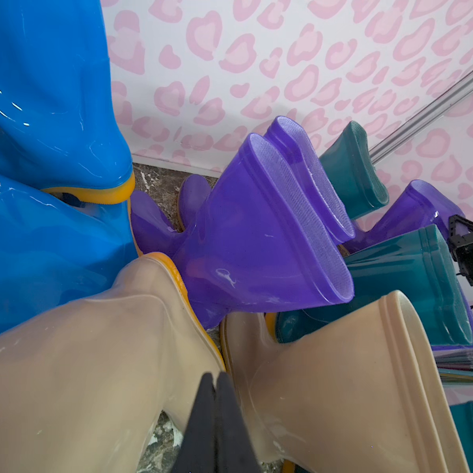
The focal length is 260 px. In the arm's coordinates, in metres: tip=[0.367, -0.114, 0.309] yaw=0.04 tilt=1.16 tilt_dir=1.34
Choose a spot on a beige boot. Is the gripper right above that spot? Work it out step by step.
Beige boot: at (342, 401)
Going straight down, the gripper lands at: (129, 407)
Gap right in the picture ≈ 0.208 m
Gap up in the picture ≈ 0.013 m
Picture right, in the arm's axes = (cos(yaw), sin(yaw)) = (cos(0.04), sin(0.04)) = (0.999, 0.040)
Picture up, in the arm's axes = (-sin(yaw), cos(yaw)) = (-0.040, 0.999)
Move = gap right · picture right + gap up · picture up = 0.208 · (0.999, 0.040) + 0.013 · (-0.040, 0.999) = (0.207, 0.021) m
Target = tip + move = (0.367, -0.114) + (0.207, 0.021) = (0.574, -0.093) m
Distance to move = √(0.207² + 0.021²) = 0.208 m
Lined up (within 0.02 m)? 0.208 ≥ 0.02, so no
